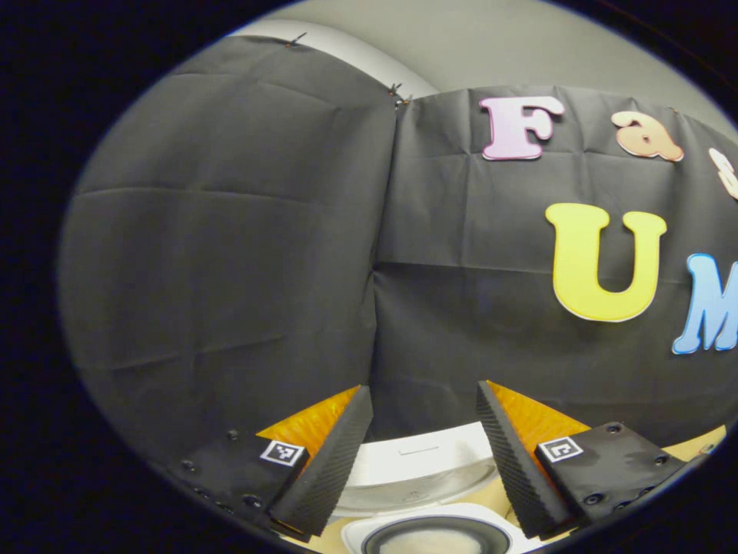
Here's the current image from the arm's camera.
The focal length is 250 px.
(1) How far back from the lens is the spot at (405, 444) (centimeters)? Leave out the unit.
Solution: 15.0
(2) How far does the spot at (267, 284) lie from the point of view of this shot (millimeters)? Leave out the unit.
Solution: 594
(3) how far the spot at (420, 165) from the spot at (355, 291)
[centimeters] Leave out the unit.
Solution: 54.8
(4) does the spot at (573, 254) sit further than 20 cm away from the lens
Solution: yes
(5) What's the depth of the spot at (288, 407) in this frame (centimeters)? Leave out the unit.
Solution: 61.3
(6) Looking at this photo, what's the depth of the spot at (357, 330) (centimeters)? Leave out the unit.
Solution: 79.5
